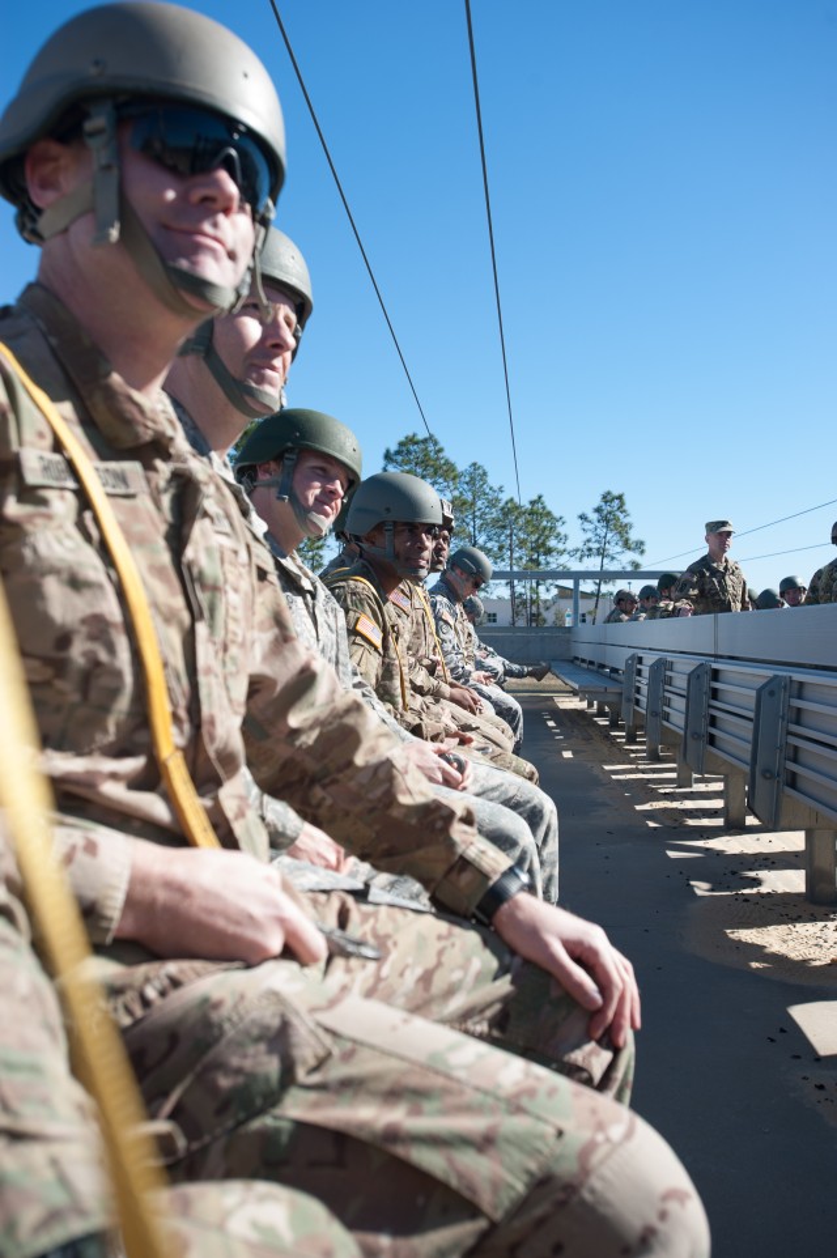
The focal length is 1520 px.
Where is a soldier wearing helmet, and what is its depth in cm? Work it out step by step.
Pixel: (330, 641)
Edges: (259, 425), (538, 892)
Apparent size = √((538 - 259)² + (892 - 425)²) = 544 px
Physical size ≈ 94.1 cm
Distance = focal length · physical size / apparent size = 1520 · 94.1 / 544 = 262.9 cm
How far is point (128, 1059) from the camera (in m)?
1.32
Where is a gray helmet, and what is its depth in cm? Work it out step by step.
Pixel: (296, 287)
Edges: (226, 399), (292, 241)
Apparent size = √((292 - 226)² + (399 - 241)²) = 171 px
Physical size ≈ 25.3 cm
Distance = focal length · physical size / apparent size = 1520 · 25.3 / 171 = 224.9 cm
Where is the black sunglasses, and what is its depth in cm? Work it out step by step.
Pixel: (203, 147)
Edges: (120, 110), (277, 181)
Apparent size = √((277 - 120)² + (181 - 110)²) = 172 px
Physical size ≈ 17.1 cm
Distance = focal length · physical size / apparent size = 1520 · 17.1 / 172 = 151.1 cm
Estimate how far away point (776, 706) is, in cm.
300.1
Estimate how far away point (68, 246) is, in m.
1.50
